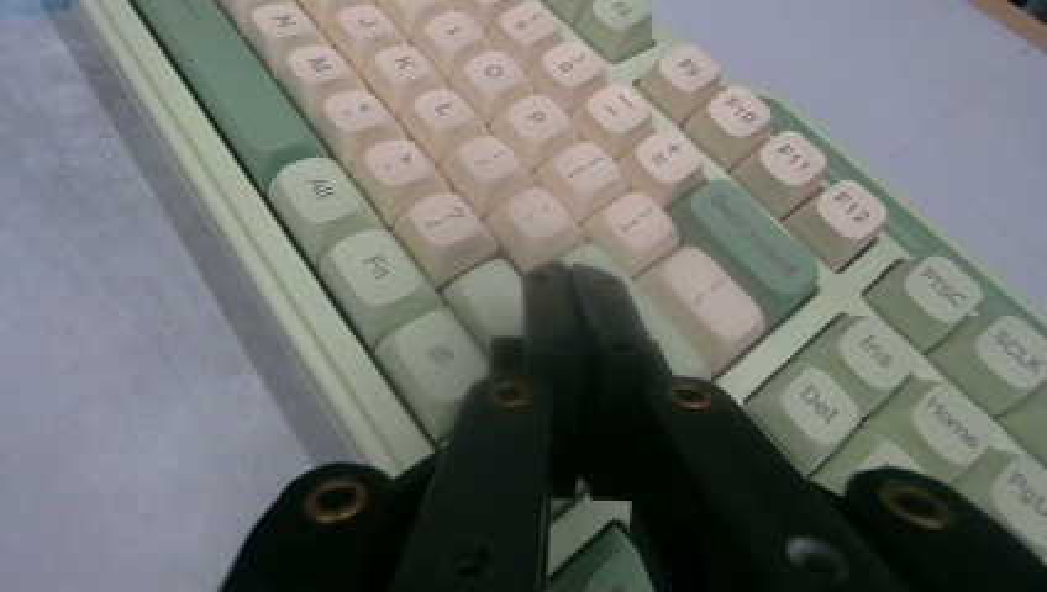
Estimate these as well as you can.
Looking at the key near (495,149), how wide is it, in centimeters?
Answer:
1.7
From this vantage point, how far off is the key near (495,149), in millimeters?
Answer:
130
